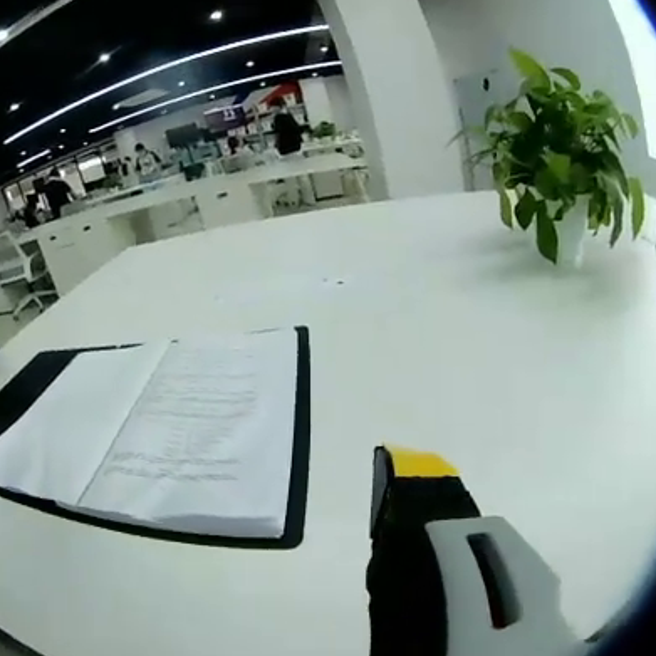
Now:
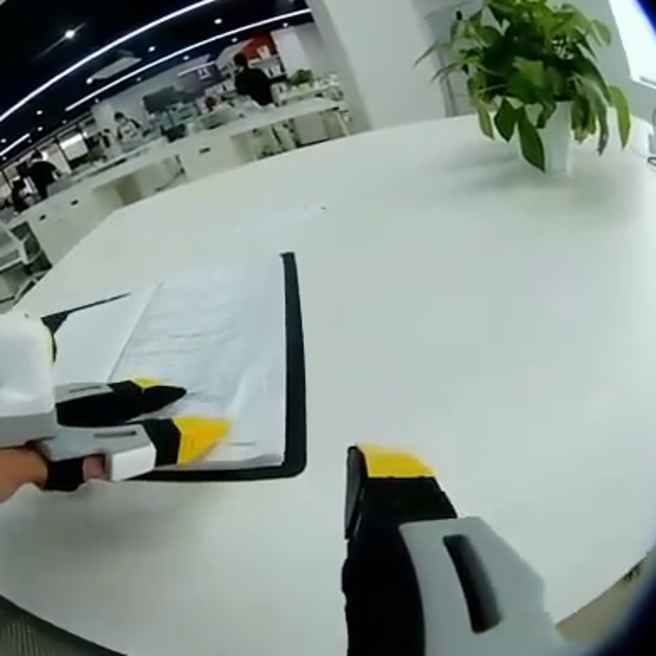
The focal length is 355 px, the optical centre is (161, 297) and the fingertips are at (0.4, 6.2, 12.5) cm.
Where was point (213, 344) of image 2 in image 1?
[224, 413]
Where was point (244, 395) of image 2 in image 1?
[249, 467]
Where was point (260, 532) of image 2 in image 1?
[254, 593]
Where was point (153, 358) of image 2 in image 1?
[163, 418]
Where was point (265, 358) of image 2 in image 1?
[273, 433]
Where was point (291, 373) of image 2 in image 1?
[295, 449]
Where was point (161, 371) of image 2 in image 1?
[171, 433]
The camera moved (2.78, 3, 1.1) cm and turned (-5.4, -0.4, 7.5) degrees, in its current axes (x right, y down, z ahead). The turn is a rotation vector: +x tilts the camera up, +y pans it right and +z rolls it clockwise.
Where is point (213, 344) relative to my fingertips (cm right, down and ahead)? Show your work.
In image 1: (224, 413)
Lens distortion: too large to triangulate
Depth by eye ≈ 34.8 cm
Right of the camera = (x - centre x) * depth / focal length = (213 - 161) * 34.8 / 355 = 5.1 cm
Down from the camera = (y - centre y) * depth / focal length = (344 - 297) * 34.8 / 355 = 4.6 cm
Offset = (right, down, depth) - fingertips = (5.1, 4.6, 34.8) - (0.4, 6.2, 12.5) = (4.7, -1.6, 22.3) cm
Would closing now pinch that exact spot? no
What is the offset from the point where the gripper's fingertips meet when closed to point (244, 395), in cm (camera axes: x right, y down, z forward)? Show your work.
In image 1: (249, 467)
Lens distortion: too large to triangulate
Depth by eye ≈ 27.0 cm
Right of the camera ≈ 6.5 cm
Down from the camera ≈ 7.8 cm
Offset = (right, down, depth) - fingertips = (6.5, 7.8, 27.0) - (0.4, 6.2, 12.5) = (6.1, 1.6, 14.5) cm
Would closing now pinch that exact spot? no
